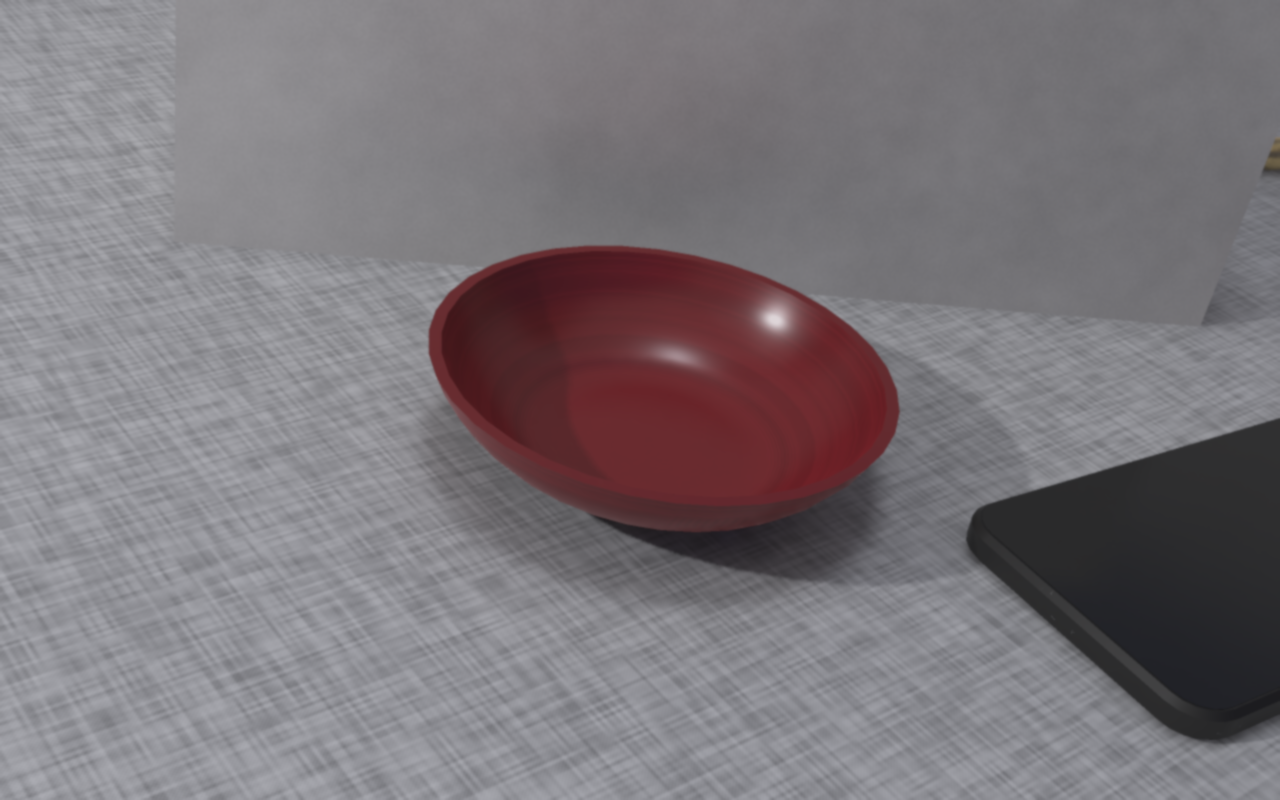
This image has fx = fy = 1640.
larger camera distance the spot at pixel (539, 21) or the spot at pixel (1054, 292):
The spot at pixel (1054, 292).
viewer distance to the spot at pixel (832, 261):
46.8 cm.
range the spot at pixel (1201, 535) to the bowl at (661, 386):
13.4 cm.
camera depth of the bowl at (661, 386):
41.1 cm.
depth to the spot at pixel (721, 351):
41.8 cm.
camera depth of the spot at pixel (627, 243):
45.7 cm.
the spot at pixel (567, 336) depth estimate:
41.3 cm.
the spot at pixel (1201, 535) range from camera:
38.6 cm.
